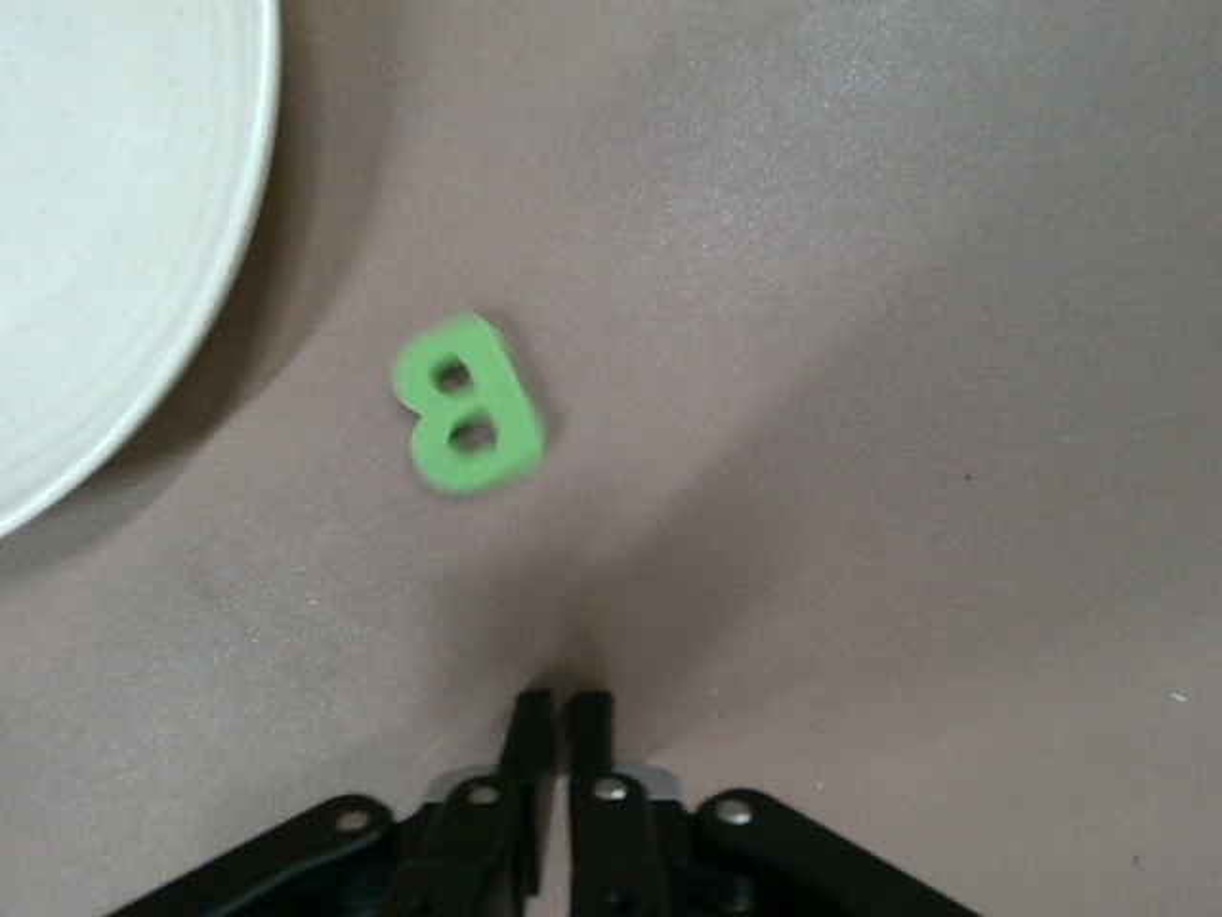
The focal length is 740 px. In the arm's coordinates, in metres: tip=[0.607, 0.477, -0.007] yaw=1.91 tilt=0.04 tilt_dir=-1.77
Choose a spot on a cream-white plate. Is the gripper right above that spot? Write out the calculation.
Cream-white plate: pixel (138, 104)
Spot straight below the gripper: (566, 730)
Offset right in the picture: about -0.079 m
Offset up in the picture: about 0.130 m
Picture right, in the arm's axes = (cos(yaw), sin(yaw)) = (cos(1.91), sin(1.91)) = (-0.333, 0.943)
Picture up, in the arm's axes = (-sin(yaw), cos(yaw)) = (-0.943, -0.333)
Move = offset right * picture right + offset up * picture up = -0.079 * (-0.333, 0.943) + 0.130 * (-0.943, -0.333) = (-0.096, -0.118) m
Target = tip + move = (0.607, 0.477) + (-0.096, -0.118) = (0.511, 0.359) m
Distance to move = sqrt((-0.096)^2 + (-0.118)^2) = 0.152 m
Lined up (within 0.02 m)? 0.152 >= 0.02, so no
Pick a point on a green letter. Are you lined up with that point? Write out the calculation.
Green letter: pixel (455, 377)
Spot straight below the gripper: (566, 730)
Offset right in the picture: about -0.021 m
Offset up in the picture: about 0.078 m
Picture right, in the arm's axes = (cos(yaw), sin(yaw)) = (cos(1.91), sin(1.91)) = (-0.333, 0.943)
Picture up, in the arm's axes = (-sin(yaw), cos(yaw)) = (-0.943, -0.333)
Move = offset right * picture right + offset up * picture up = -0.021 * (-0.333, 0.943) + 0.078 * (-0.943, -0.333) = (-0.067, -0.046) m
Target = tip + move = (0.607, 0.477) + (-0.067, -0.046) = (0.540, 0.431) m
Distance to move = sqrt((-0.067)^2 + (-0.046)^2) = 0.081 m
Lined up (within 0.02 m)? 0.081 >= 0.02, so no
